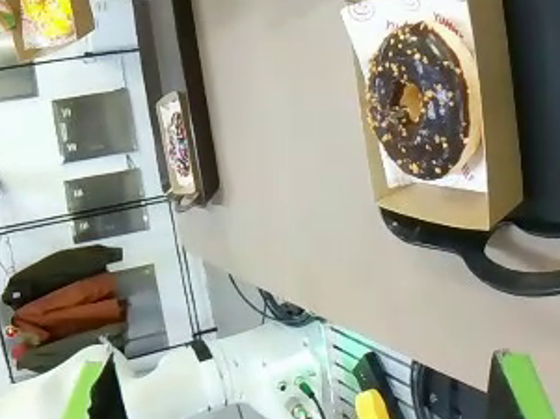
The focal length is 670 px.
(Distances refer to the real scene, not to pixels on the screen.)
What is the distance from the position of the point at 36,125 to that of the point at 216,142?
370.1 cm

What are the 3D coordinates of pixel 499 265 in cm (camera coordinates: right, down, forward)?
(12.0, 3.1, 35.6)

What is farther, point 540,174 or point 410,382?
point 410,382

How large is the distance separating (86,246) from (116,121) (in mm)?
861

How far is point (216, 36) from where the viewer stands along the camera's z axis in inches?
32.38

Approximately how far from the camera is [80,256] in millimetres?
4248

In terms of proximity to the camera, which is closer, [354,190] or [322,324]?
[354,190]

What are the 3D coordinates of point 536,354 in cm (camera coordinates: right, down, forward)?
(15.6, 8.9, 38.4)

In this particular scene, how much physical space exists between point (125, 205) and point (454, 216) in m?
4.257

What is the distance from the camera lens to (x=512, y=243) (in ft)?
1.225

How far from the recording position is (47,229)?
14.022ft

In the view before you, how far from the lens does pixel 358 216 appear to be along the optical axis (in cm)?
56.9

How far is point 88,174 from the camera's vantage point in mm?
4378

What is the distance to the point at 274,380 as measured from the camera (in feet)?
3.497

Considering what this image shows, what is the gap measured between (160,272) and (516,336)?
168.90 inches

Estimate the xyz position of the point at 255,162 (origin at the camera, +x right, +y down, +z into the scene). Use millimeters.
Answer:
(-28, -54, 781)

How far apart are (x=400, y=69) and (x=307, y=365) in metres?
0.756

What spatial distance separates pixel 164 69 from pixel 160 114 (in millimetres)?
97

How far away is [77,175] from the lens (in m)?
4.344

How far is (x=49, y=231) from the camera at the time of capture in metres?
4.274

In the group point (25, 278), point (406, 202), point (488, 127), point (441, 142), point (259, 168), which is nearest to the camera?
point (488, 127)

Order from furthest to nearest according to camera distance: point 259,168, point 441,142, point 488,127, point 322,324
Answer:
point 322,324 > point 259,168 > point 441,142 > point 488,127

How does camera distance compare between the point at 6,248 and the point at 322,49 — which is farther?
the point at 6,248
